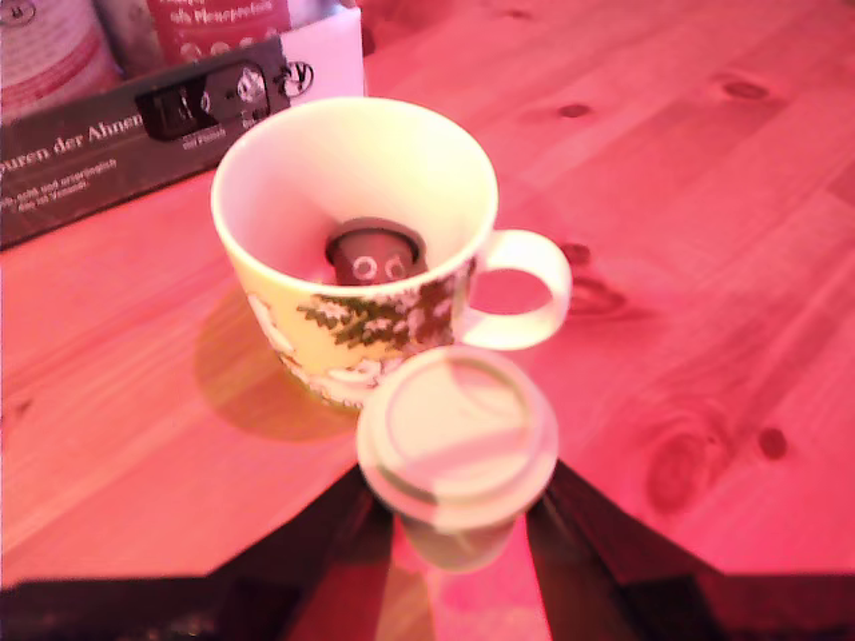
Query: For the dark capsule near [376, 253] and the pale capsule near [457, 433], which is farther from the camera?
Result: dark capsule
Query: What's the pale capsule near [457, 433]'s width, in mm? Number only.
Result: 35
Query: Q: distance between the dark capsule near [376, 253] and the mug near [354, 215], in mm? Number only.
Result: 20
